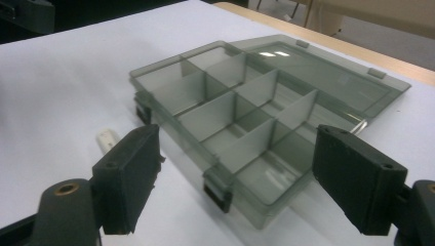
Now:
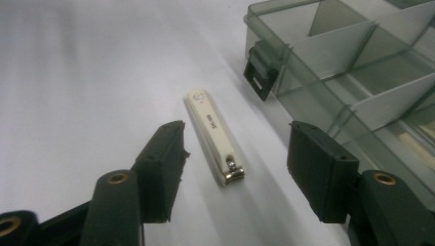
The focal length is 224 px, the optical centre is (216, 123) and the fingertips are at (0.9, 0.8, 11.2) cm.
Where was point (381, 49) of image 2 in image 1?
[218, 85]
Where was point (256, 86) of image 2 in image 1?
[144, 121]
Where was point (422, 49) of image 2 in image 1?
[251, 79]
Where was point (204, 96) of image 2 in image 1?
[108, 133]
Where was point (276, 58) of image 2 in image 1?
[148, 102]
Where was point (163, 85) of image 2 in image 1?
[80, 131]
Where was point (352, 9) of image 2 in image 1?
[194, 65]
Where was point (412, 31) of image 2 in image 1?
[240, 69]
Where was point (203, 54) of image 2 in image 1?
[110, 106]
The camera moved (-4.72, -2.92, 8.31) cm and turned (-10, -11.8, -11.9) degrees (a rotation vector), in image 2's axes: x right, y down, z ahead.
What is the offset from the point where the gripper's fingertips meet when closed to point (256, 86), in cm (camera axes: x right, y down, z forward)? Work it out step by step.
In image 1: (144, 121)
Lens distortion: small
Without the rotation = (144, 121) rotated by (10, 11.8, 11.9) degrees = (197, 73)
Disparity in x = 197 - 256 = -59 px
Pixels from centre = 197 - 216 = -19 px
Depth = (focal length * move right - pixels from centre * move ahead) / disparity = (224 * (-4.72) - (-19) * 8.31) / (-59) = (-1057.28 - (-157.89)) / (-59) = -899.39 / (-59) = 15.2 cm
Right of the camera = (x - centre x) * depth / focal length = (256 - 216) * 15.2 / 224 = 2.7 cm
Down from the camera = (y - centre y) * depth / focal length = (86 - 123) * 15.2 / 224 = -2.5 cm
From the fingertips = (right, down, depth) - fingertips = (2.7, -2.5, 15.2) - (0.9, 0.8, 11.2) = (1.8, -3.3, 4.0) cm
Would closing now pinch that exact spot? no
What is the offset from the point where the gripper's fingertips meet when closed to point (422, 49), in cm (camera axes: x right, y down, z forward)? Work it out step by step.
In image 1: (251, 79)
Lens distortion: small
Without the rotation = (251, 79) rotated by (10, 11.8, 11.9) degrees = (317, 47)
Disparity in x = 317 - 422 = -105 px
Pixels from centre = 317 - 216 = 101 px
Depth = (focal length * move right - pixels from centre * move ahead) / disparity = (224 * (-4.72) - 101 * 8.31) / (-105) = (-1057.28 - 839.31) / (-105) = -1896.59 / (-105) = 18.1 cm
Right of the camera ~ 16.8 cm
Down from the camera ~ -6.1 cm
From the fingertips = (right, down, depth) - fingertips = (16.8, -6.1, 18.1) - (0.9, 0.8, 11.2) = (15.9, -6.9, 6.9) cm
Would closing now pinch that exact spot? no
